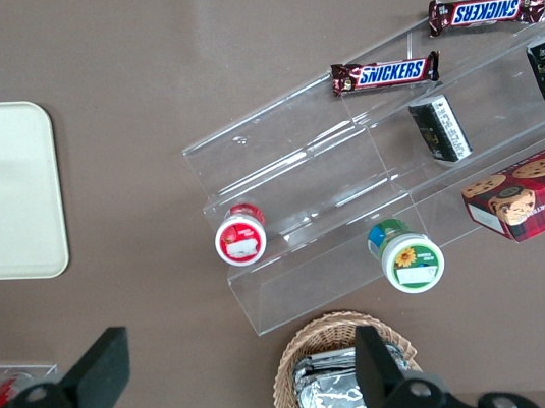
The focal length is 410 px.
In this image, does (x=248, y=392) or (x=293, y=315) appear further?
(x=248, y=392)

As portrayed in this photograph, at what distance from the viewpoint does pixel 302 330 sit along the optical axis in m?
0.609

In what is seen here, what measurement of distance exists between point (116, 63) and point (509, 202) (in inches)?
19.60

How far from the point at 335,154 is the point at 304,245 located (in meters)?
0.138

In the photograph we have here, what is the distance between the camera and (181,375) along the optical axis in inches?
25.26

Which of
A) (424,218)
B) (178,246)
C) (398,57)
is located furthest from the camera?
(178,246)

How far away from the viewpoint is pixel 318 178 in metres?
0.579

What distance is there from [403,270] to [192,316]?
0.373 m

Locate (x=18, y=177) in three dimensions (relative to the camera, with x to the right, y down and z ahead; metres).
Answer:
(-0.365, -0.038, 0.584)

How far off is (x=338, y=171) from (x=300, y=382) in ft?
0.967

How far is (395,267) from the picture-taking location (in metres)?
0.356

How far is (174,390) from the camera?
64.7 cm

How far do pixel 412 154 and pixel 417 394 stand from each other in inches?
20.07

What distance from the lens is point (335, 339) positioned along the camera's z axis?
62.4 cm

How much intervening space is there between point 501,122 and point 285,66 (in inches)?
12.06

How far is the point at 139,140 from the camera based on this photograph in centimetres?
56.6

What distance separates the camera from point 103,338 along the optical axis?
130mm

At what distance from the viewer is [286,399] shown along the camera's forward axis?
611mm

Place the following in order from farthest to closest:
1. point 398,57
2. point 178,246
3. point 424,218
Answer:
1. point 178,246
2. point 398,57
3. point 424,218

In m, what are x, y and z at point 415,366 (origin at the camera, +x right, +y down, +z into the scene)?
(0.203, 0.232, 0.587)

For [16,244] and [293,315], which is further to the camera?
[16,244]

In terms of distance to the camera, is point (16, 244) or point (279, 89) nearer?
point (279, 89)

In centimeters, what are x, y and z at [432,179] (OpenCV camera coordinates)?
(20.9, -3.2, 52.8)
